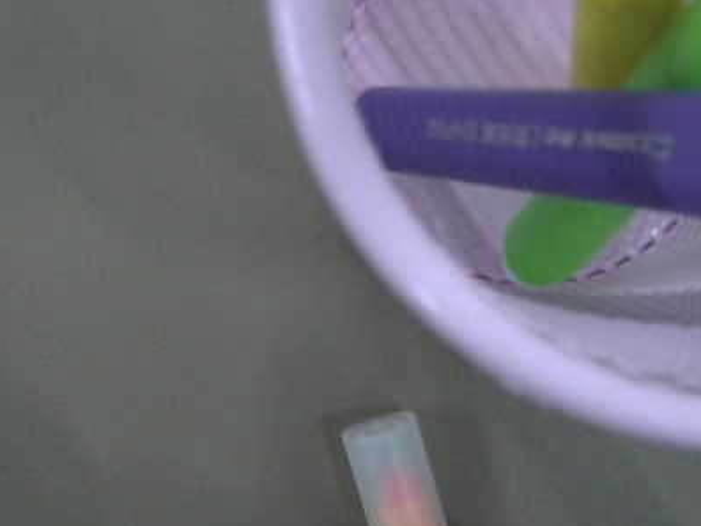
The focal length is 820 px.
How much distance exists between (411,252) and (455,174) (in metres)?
0.060

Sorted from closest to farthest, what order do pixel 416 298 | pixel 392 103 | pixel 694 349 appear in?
pixel 416 298 < pixel 694 349 < pixel 392 103

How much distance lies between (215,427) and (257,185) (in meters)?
0.052

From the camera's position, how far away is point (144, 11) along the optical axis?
0.168m

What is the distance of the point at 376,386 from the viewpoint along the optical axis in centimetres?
17.5

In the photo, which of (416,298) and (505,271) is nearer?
(416,298)

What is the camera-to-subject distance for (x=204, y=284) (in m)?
0.172

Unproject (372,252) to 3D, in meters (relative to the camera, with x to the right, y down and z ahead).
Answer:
(0.002, -0.001, 0.074)

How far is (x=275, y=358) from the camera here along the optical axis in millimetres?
174

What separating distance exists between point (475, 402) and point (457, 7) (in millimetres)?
82

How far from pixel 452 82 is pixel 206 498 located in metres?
0.102

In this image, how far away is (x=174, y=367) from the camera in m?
0.174

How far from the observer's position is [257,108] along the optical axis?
0.170m

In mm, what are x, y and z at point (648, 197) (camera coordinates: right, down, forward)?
(37, -8, 103)

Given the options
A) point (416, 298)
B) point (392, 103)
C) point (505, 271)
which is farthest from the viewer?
point (505, 271)

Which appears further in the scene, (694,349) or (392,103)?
(392,103)

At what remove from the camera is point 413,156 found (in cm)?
13.8

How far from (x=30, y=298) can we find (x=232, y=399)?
47 millimetres

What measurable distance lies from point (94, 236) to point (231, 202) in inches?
1.16

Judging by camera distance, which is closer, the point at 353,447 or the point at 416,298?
the point at 416,298

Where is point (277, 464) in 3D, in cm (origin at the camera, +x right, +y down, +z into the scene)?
(-1.6, 4.3, 17.6)

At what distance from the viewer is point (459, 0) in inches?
6.53

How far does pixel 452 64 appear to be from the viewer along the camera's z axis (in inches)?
6.59
